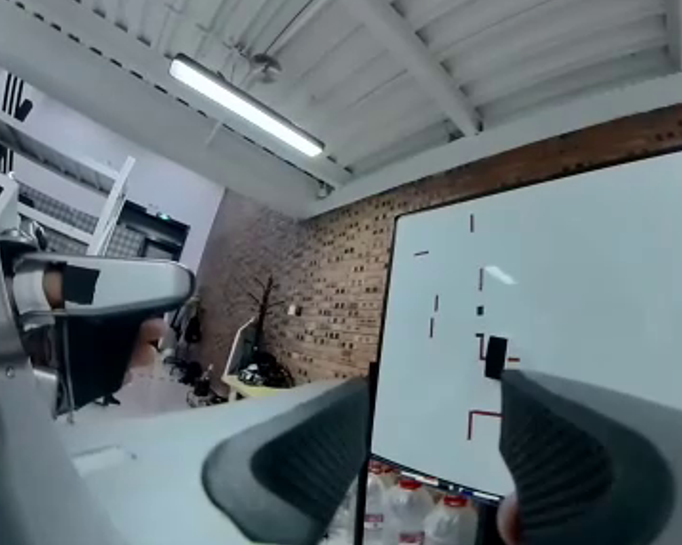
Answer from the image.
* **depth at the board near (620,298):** 46 cm.
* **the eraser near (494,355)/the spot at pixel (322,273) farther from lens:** The spot at pixel (322,273).
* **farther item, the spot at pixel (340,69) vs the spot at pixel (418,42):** The spot at pixel (340,69).
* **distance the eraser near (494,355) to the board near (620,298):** 35 cm.
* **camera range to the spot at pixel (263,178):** 296 cm.
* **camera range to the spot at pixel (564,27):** 93 cm.
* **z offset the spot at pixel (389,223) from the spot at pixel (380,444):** 134 cm.
